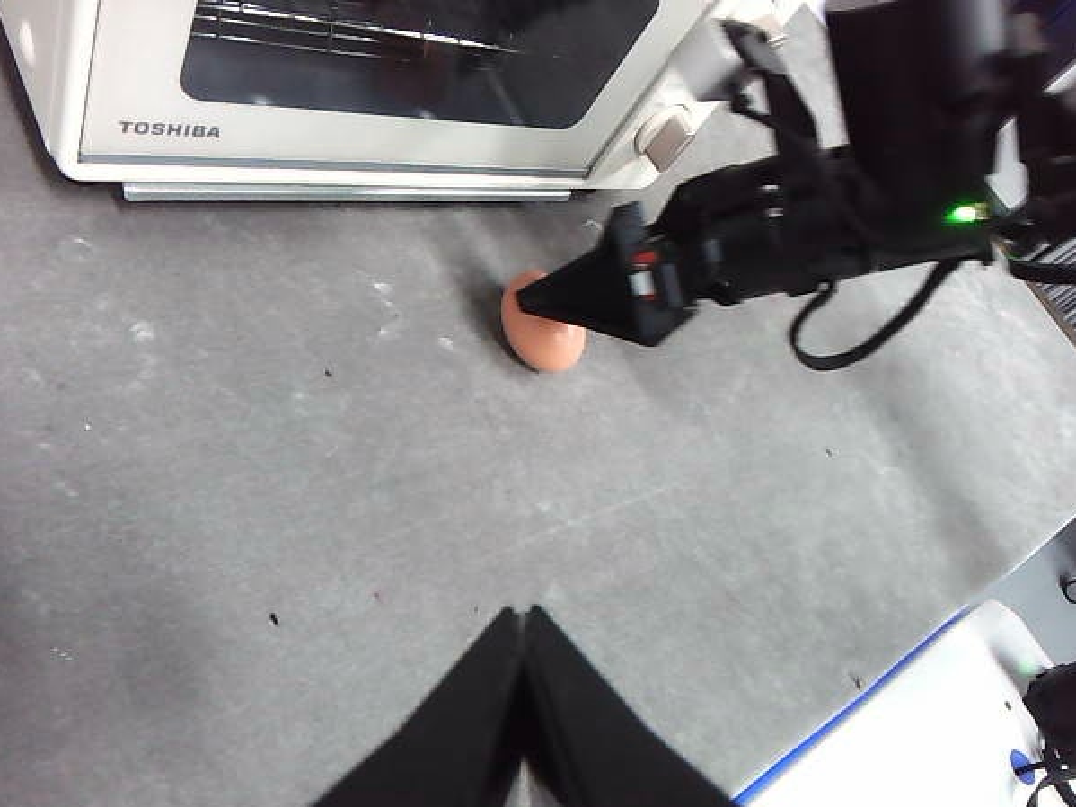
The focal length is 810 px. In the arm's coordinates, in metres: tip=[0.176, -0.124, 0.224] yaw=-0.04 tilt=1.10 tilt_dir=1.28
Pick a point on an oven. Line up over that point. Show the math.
Oven: pixel (153, 126)
Where the gripper would land: below the picture
Gap right in the picture ≈ -0.109 m
Gap up in the picture ≈ 0.256 m
Picture right, in the arm's axes = (cos(yaw), sin(yaw)) = (cos(-0.04), sin(-0.04)) = (0.999, -0.040)
Picture up, in the arm's axes = (-sin(yaw), cos(yaw)) = (0.040, 0.999)
Move = gap right × picture right + gap up × picture up = -0.109 × (0.999, -0.040) + 0.256 × (0.040, 0.999) = (-0.099, 0.260) m
Goal = tip + move = (0.176, -0.124) + (-0.099, 0.260) = (0.077, 0.136) m
Distance to move = √((-0.099)² + 0.260²) = 0.278 m
Already lined up (within 0.02 m)? 0.278 ≥ 0.02, so no
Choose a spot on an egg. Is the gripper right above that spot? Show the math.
Egg: pixel (538, 335)
Where the gripper would land: below the picture
Gap right in the picture ≈ 0.089 m
Gap up in the picture ≈ 0.262 m
Picture right, in the arm's axes = (cos(yaw), sin(yaw)) = (cos(-0.04), sin(-0.04)) = (0.999, -0.040)
Picture up, in the arm's axes = (-sin(yaw), cos(yaw)) = (0.040, 0.999)
Move = gap right × picture right + gap up × picture up = 0.089 × (0.999, -0.040) + 0.262 × (0.040, 0.999) = (0.099, 0.258) m
Goal = tip + move = (0.176, -0.124) + (0.099, 0.258) = (0.275, 0.134) m
Distance to move = √(0.099² + 0.258²) = 0.276 m
Lined up (within 0.02 m)? 0.276 ≥ 0.02, so no
